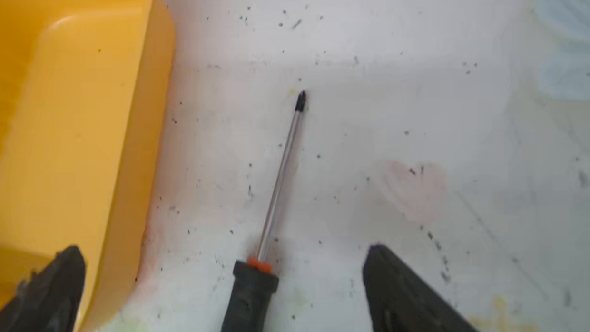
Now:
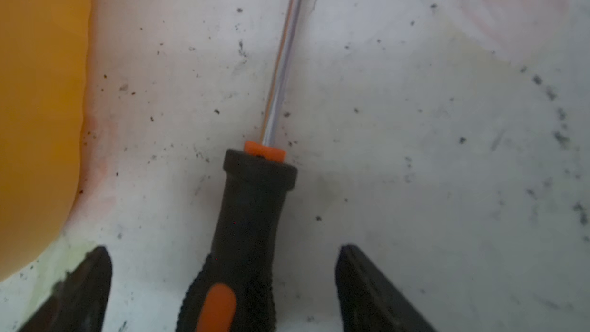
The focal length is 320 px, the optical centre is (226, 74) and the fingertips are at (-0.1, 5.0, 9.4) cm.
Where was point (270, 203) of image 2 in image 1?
[261, 301]
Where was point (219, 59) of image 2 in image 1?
[235, 196]
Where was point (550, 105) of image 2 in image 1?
[438, 253]
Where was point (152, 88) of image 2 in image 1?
[190, 210]
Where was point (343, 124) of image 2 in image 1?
[311, 250]
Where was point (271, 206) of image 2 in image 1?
[261, 303]
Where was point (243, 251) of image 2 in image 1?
out of view
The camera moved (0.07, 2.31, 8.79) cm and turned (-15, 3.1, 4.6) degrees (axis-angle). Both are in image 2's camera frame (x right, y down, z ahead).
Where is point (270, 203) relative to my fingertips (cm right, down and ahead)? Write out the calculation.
In image 1: (261, 301)
Lens distortion: small, but non-square pixels can throw off triangulation
Estimated depth ≈ 10.3 cm
Right of the camera ≈ 1.4 cm
Down from the camera ≈ 3.9 cm
From the fingertips = (right, down, depth) - fingertips = (1.4, 3.9, 10.3) - (-0.1, 5.0, 9.4) = (1.5, -1.1, 0.9) cm
Between the fingers? maybe
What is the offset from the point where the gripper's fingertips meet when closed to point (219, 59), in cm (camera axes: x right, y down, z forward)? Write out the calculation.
In image 1: (235, 196)
Lens distortion: small, but non-square pixels can throw off triangulation
Estimated depth ≈ 13.0 cm
Right of the camera = (x - centre x) × depth / focal length = (219 - 226) × 13.0 / 320 = -0.3 cm
Down from the camera = (y - centre y) × depth / focal length = (59 - 74) × 13.0 / 320 = -0.6 cm
From the fingertips = (right, down, depth) - fingertips = (-0.3, -0.6, 13.0) - (-0.1, 5.0, 9.4) = (-0.2, -5.6, 3.6) cm
Between the fingers? no
